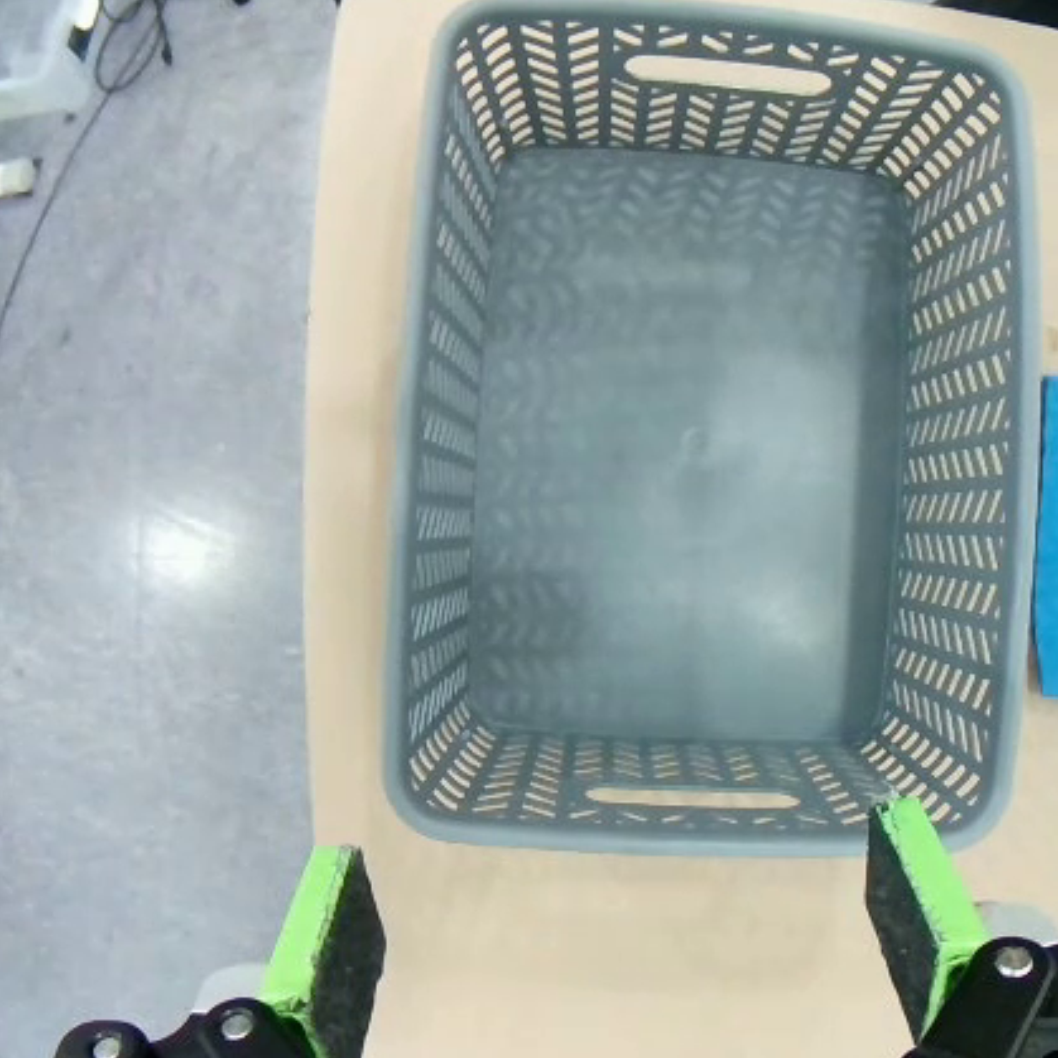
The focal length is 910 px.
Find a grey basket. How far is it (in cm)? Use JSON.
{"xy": [720, 443], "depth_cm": 42.0}
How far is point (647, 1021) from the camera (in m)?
0.441
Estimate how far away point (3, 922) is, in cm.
129.8
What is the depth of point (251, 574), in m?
1.280
